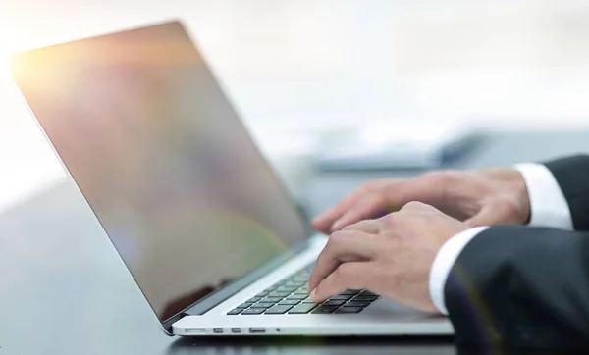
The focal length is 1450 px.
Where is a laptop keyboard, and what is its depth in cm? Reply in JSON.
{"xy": [301, 301], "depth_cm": 113.3}
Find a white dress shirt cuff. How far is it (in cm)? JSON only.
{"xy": [448, 264], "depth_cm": 104.8}
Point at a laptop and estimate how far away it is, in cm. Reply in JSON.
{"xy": [189, 190], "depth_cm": 127.1}
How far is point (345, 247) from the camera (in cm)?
110.5
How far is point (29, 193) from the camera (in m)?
1.586
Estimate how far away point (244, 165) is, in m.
1.390
